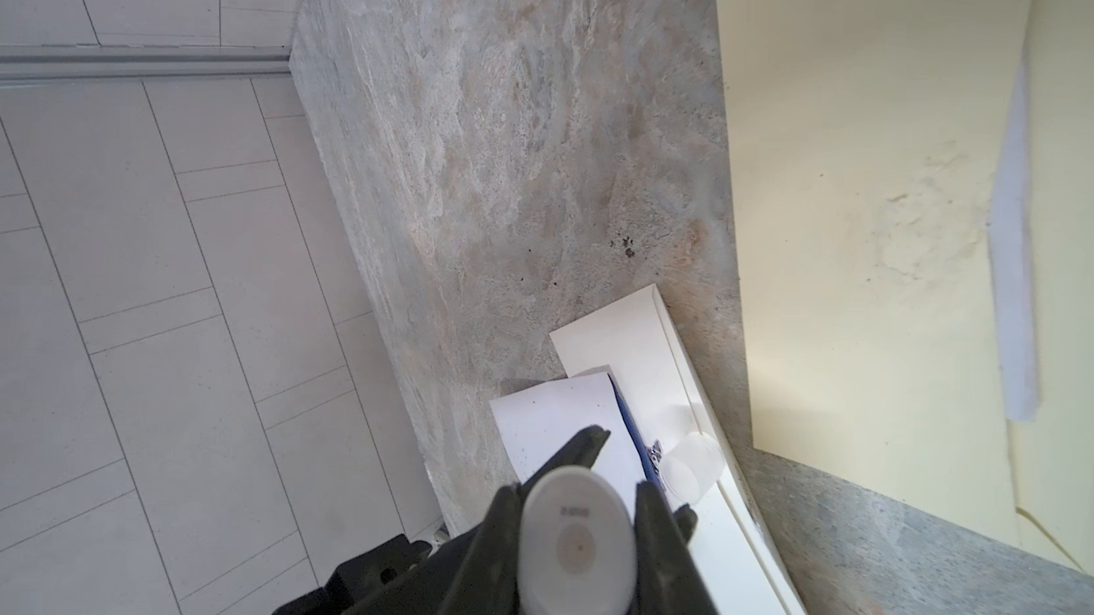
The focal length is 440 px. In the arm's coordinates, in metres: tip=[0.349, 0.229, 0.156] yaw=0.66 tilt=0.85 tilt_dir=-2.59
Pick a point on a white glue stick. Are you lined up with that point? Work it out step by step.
White glue stick: at (576, 544)
Spot straight below the gripper: (819, 297)
Offset right in the picture ~ 0.011 m (as if seen from straight overhead; perspective puts the point's pixel left of the landing spot)
Offset up in the picture ~ 0.006 m (as if seen from straight overhead; perspective puts the point's pixel below the landing spot)
Picture right, in the arm's axes = (cos(yaw), sin(yaw)) = (cos(0.66), sin(0.66)) = (0.790, 0.613)
Picture up, in the arm's axes = (-sin(yaw), cos(yaw)) = (-0.613, 0.790)
Move = offset right * picture right + offset up * picture up = 0.011 * (0.790, 0.613) + 0.006 * (-0.613, 0.790) = (0.005, 0.011) m
New position = tip + move = (0.349, 0.229) + (0.005, 0.011) = (0.354, 0.240) m
Distance to move = sqrt(0.005**2 + 0.011**2) = 0.012 m
Lined up (within 0.02 m)? 0.012 < 0.02, so yes
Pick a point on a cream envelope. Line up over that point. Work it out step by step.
Cream envelope: at (848, 174)
Spot straight below the gripper: (819, 297)
Offset right in the picture ~ 0.001 m
Offset up in the picture ~ 0.047 m
Picture right, in the arm's axes = (cos(yaw), sin(yaw)) = (cos(0.66), sin(0.66)) = (0.790, 0.613)
Picture up, in the arm's axes = (-sin(yaw), cos(yaw)) = (-0.613, 0.790)
Move = offset right * picture right + offset up * picture up = 0.001 * (0.790, 0.613) + 0.047 * (-0.613, 0.790) = (-0.028, 0.038) m
New position = tip + move = (0.349, 0.229) + (-0.028, 0.038) = (0.321, 0.267) m
Distance to move = sqrt((-0.028)**2 + 0.038**2) = 0.047 m
Lined up before moving (within 0.02 m)? 0.047 >= 0.02, so no
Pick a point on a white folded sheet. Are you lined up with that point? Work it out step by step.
White folded sheet: at (636, 352)
Spot straight below the gripper: (819, 297)
Offset right in the picture ~ -0.090 m
Offset up in the picture ~ -0.068 m
Picture right, in the arm's axes = (cos(yaw), sin(yaw)) = (cos(0.66), sin(0.66)) = (0.790, 0.613)
Picture up, in the arm's axes = (-sin(yaw), cos(yaw)) = (-0.613, 0.790)
Move = offset right * picture right + offset up * picture up = -0.090 * (0.790, 0.613) + (-0.068) * (-0.613, 0.790) = (-0.029, -0.109) m
New position = tip + move = (0.349, 0.229) + (-0.029, -0.109) = (0.320, 0.120) m
Distance to move = sqrt((-0.029)**2 + (-0.109)**2) = 0.113 m
Lined up (within 0.02 m)? 0.113 >= 0.02, so no
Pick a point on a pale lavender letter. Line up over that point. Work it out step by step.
Pale lavender letter: at (554, 420)
Spot straight below the gripper: (819, 297)
Offset right in the picture ~ -0.161 m
Offset up in the picture ~ -0.160 m
Picture right, in the arm's axes = (cos(yaw), sin(yaw)) = (cos(0.66), sin(0.66)) = (0.790, 0.613)
Picture up, in the arm's axes = (-sin(yaw), cos(yaw)) = (-0.613, 0.790)
Move = offset right * picture right + offset up * picture up = -0.161 * (0.790, 0.613) + (-0.160) * (-0.613, 0.790) = (-0.029, -0.225) m
New position = tip + move = (0.349, 0.229) + (-0.029, -0.225) = (0.320, 0.004) m
Distance to move = sqrt((-0.029)**2 + (-0.225)**2) = 0.227 m
Lined up before moving (within 0.02 m)? 0.227 >= 0.02, so no
